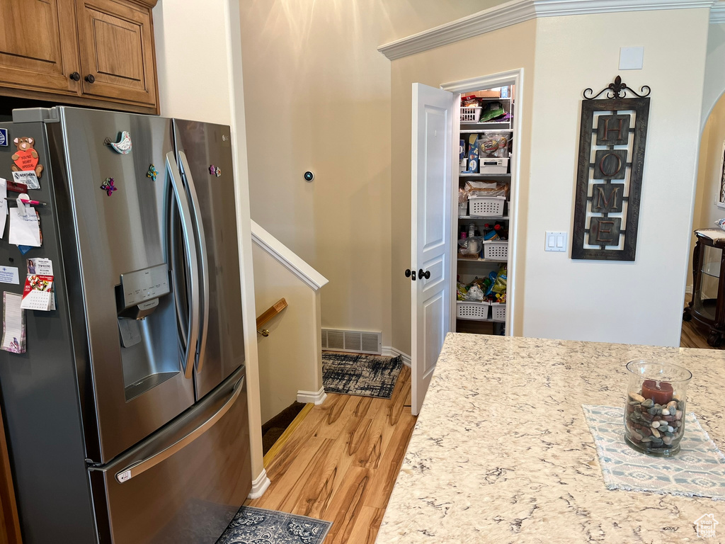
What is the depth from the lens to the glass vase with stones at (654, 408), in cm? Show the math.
Opposite edges: (656, 361), (656, 456)
Actual size across the view ≈ 20.7 cm
Size in the image = 456 - 361 = 95 px
Focal length ≈ 530 px
Distance from the camera = focal length · actual size / size in the image = 530 · 20.7 / 95 = 115.5 cm
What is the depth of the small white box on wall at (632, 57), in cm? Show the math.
Opposite edges: (619, 58), (643, 58)
Actual size across the view ≈ 12.4 cm
Size in the image = 643 - 619 = 24 px
Distance from the camera = focal length · actual size / size in the image = 530 · 12.4 / 24 = 273.8 cm
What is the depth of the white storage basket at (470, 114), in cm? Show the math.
Opposite edges: (459, 114), (481, 114)
Actual size across the view ≈ 16.7 cm
Size in the image = 481 - 459 = 22 px
Distance from the camera = focal length · actual size / size in the image = 530 · 16.7 / 22 = 402.3 cm
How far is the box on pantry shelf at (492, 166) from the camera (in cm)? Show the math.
Opposite edges: (479, 165), (507, 165)
Actual size across the view ≈ 22.3 cm
Size in the image = 507 - 479 = 28 px
Distance from the camera = focal length · actual size / size in the image = 530 · 22.3 / 28 = 422.1 cm
